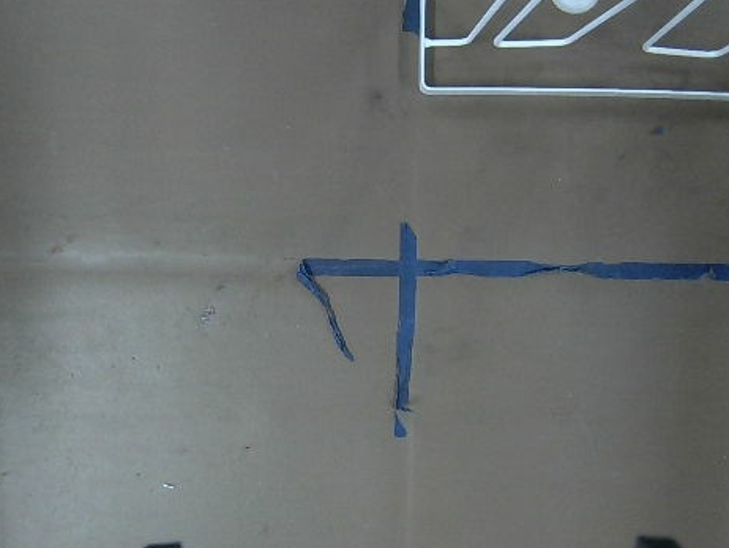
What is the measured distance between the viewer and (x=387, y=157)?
1.410ft

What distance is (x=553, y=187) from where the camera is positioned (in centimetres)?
43.4

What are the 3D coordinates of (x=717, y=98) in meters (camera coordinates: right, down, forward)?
(0.204, -0.102, 0.432)

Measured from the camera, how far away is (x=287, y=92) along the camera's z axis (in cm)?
42.6

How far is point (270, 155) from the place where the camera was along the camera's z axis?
1.403 feet

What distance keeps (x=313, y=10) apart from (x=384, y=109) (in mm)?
69

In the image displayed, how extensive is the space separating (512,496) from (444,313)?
0.394ft

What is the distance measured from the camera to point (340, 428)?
0.440 m

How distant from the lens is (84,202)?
0.427m

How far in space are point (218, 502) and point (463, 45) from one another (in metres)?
0.307

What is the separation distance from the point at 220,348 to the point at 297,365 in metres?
0.047

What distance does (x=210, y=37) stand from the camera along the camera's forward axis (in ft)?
1.385

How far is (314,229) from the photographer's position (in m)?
0.431

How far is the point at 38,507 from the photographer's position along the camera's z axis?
0.438 meters

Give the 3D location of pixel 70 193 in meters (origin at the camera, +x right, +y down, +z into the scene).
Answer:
(-0.172, -0.047, 0.426)

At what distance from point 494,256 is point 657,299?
0.330 feet

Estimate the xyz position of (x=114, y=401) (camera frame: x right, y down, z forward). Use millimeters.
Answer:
(-150, 77, 435)

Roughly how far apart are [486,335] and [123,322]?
21.6cm
